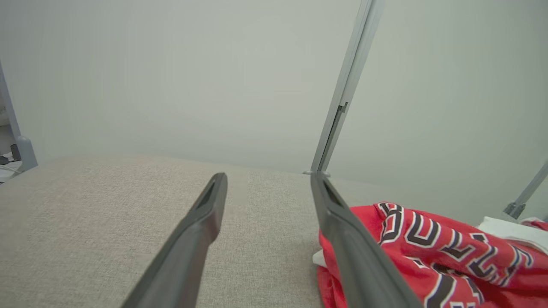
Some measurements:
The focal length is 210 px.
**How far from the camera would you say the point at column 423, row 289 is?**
Approx. 6.1 in.

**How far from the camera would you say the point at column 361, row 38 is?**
Approx. 23.7 in.

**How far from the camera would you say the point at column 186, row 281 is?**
Approx. 2.4 in.

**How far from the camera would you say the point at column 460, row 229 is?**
Approx. 8.0 in.

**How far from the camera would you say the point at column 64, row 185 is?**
Approx. 11.2 in.

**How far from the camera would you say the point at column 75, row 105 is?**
Approx. 22.5 in.

